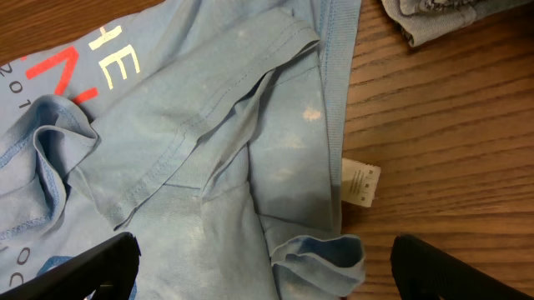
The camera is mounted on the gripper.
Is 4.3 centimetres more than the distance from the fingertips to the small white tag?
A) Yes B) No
B
